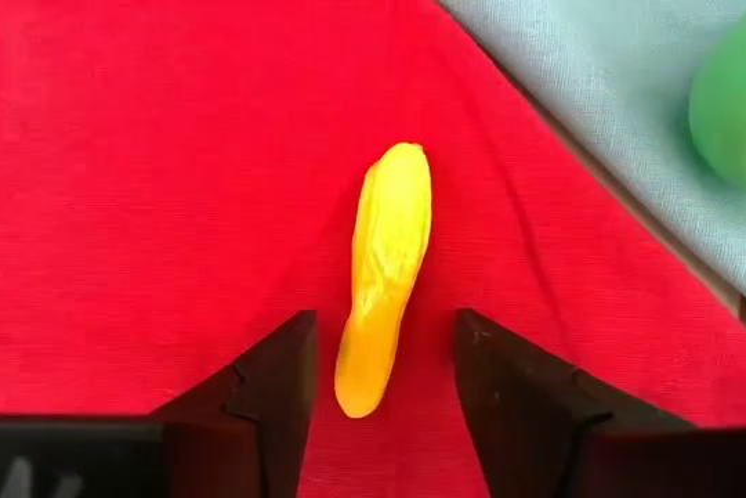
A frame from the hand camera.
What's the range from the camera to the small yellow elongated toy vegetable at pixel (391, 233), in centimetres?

Its depth is about 10.1 cm.

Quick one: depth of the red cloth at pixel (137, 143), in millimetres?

The depth is 113 mm.

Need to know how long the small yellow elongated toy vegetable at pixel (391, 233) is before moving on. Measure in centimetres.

Estimated 6.4 cm.

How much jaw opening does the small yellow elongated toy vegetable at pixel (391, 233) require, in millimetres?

Maybe 14 mm.

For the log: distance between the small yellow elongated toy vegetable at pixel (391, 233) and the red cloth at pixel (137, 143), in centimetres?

About 6.8 cm, straight-line.

